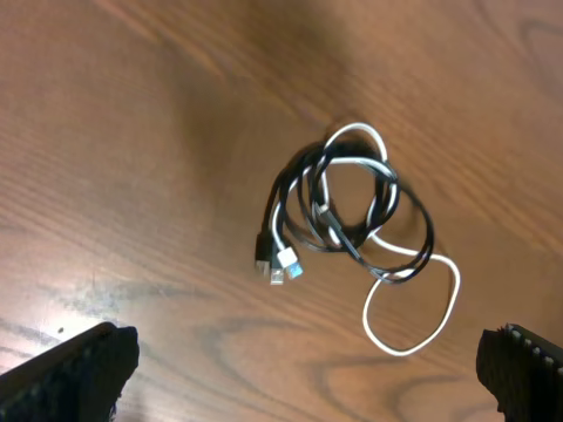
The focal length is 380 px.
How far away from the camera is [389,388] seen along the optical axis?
39.0cm

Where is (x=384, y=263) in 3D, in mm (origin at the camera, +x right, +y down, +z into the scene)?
(107, 54, 389)

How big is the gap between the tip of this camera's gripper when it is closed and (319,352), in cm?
29.3

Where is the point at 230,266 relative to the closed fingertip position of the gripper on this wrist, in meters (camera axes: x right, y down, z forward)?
(-0.051, 0.016, 0.249)

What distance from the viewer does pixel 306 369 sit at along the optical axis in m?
0.364

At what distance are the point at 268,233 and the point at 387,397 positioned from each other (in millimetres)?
218

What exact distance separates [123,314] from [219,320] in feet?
0.257

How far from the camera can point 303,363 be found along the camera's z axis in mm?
363

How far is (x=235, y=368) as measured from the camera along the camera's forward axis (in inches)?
13.58

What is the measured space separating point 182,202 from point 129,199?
0.041 meters

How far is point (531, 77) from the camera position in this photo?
1.471 ft

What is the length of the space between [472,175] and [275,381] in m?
0.309

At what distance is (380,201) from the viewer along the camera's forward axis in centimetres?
38.5

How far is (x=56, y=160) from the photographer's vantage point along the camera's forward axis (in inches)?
12.09

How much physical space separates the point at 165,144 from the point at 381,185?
0.210 metres

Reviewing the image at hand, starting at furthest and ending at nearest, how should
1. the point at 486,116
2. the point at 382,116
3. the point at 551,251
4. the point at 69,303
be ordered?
the point at 551,251 > the point at 486,116 > the point at 382,116 > the point at 69,303

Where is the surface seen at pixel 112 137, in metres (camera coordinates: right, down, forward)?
(-0.136, -0.059, 0.318)

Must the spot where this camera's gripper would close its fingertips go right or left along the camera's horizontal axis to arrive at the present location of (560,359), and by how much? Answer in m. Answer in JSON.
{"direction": "right", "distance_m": 0.048}

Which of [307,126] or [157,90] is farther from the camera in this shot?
[307,126]

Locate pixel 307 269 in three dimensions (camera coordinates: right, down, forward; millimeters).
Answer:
(26, 56, 365)

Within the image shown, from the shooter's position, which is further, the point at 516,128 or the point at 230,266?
the point at 516,128

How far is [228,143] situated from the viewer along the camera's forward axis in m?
0.345

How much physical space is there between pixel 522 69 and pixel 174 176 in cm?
42.8

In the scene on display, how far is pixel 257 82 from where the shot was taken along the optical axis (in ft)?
1.157

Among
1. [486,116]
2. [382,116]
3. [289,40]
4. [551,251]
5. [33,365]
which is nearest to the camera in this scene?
[33,365]

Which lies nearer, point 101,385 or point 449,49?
point 101,385

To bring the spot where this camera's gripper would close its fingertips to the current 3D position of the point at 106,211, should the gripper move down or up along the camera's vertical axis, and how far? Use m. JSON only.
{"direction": "up", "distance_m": 0.033}
